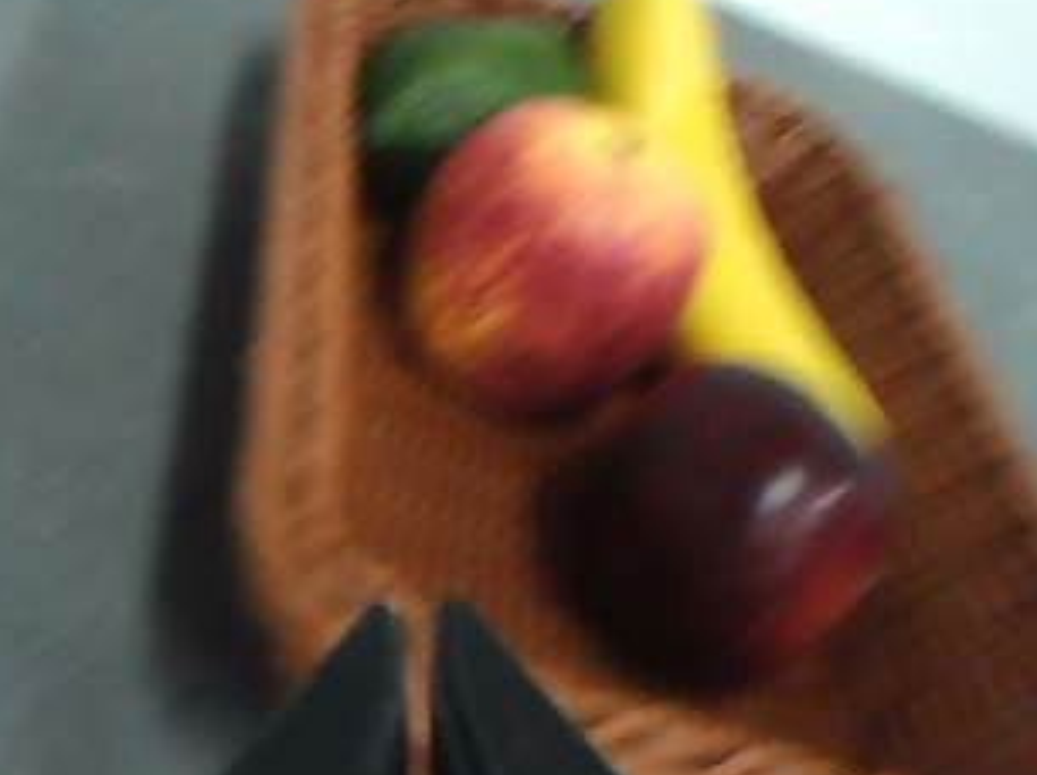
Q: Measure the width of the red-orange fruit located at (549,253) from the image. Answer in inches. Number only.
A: 2.8
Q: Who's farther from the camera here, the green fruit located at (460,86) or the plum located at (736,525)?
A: green fruit
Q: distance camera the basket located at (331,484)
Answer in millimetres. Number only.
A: 240
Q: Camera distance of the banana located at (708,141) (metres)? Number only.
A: 0.424
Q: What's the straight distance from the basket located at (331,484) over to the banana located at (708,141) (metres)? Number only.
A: 0.218
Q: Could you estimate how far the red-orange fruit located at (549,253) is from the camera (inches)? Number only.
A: 13.4
